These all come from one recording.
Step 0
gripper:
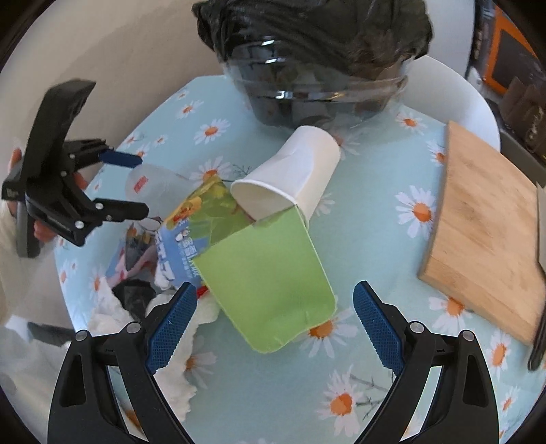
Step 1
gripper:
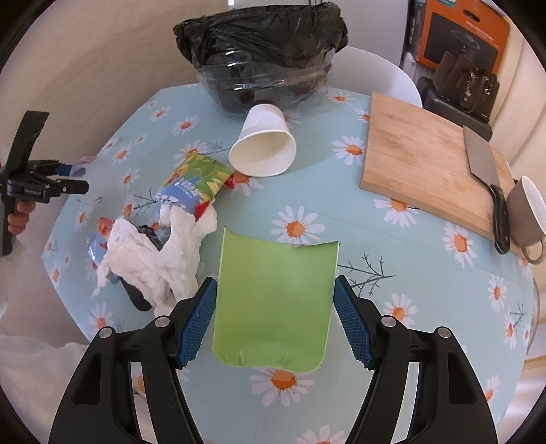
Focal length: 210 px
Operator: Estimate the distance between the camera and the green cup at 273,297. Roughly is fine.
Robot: I'd say 11 cm.
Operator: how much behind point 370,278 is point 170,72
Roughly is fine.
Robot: by 32 cm
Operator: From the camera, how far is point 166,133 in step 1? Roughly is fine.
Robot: I'd estimate 34 cm.
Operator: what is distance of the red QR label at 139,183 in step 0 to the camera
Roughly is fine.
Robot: The red QR label at 139,183 in step 0 sits about 17 cm away.
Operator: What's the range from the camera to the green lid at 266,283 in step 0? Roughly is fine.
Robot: It's 13 cm away.
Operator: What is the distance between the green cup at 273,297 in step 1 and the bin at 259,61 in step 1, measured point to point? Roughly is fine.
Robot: About 26 cm apart.
